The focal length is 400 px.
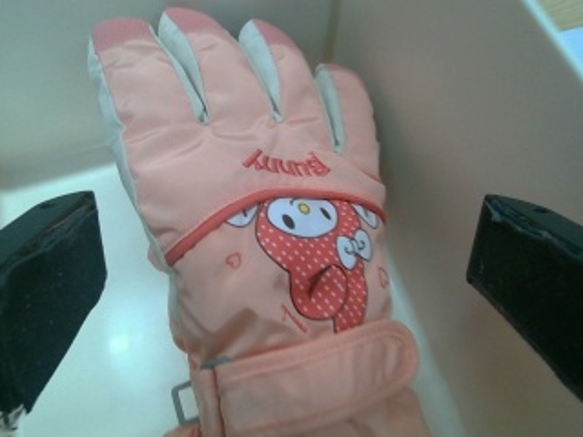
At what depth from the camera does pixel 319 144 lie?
16.2 centimetres

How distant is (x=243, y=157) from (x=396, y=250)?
0.112 metres

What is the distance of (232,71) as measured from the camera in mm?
155

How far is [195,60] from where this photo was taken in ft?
0.491

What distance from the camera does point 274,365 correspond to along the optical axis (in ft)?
0.393

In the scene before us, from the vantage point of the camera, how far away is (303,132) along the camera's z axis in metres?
0.160

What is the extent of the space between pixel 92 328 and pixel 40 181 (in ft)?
0.323

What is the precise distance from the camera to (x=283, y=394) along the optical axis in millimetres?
119

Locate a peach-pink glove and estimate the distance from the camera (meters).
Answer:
(276, 246), 0.133 meters

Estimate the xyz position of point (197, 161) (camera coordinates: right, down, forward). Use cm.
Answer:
(-3.3, -2.0, 13.7)

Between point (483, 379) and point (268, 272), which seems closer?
point (268, 272)

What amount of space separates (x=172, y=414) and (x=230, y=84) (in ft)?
0.510

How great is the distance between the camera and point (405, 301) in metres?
0.217

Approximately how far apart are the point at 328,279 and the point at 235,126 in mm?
66

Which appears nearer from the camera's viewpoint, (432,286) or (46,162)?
(432,286)

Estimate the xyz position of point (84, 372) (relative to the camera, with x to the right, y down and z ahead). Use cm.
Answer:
(-10.5, 7.8, 19.1)

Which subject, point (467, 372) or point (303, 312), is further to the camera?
point (467, 372)

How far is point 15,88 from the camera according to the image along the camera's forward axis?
0.195 metres
